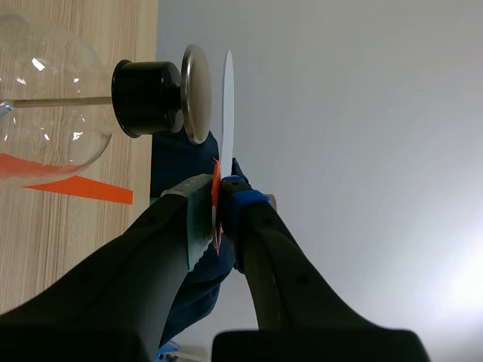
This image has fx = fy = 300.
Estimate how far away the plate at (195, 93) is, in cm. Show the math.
Physical span ≈ 4.6 cm
Edge pixels: (195, 44), (195, 143)
Span in the image = 143 - 44 = 99 px
Distance = focal length * physical span / span in the image = 300 * 4.6 / 99 = 13.9 cm
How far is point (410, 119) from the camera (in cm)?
97.4
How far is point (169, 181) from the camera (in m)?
0.524
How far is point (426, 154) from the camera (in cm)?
103.0
